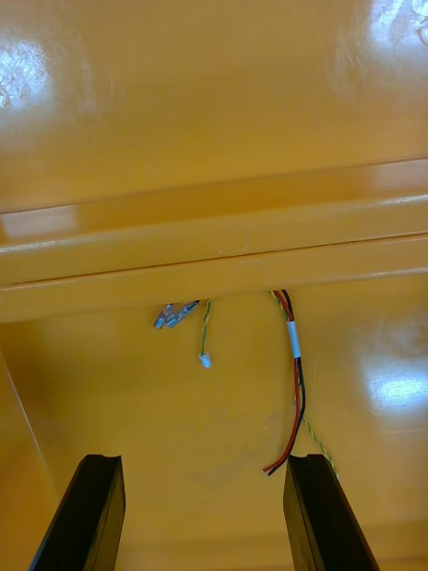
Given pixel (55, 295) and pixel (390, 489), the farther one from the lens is pixel (390, 489).
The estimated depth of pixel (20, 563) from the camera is 218 mm.
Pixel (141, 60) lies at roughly 164 mm from the camera.
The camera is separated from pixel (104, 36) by 161 mm.
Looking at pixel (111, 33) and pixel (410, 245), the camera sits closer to pixel (410, 245).
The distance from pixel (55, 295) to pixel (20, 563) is 196 mm.
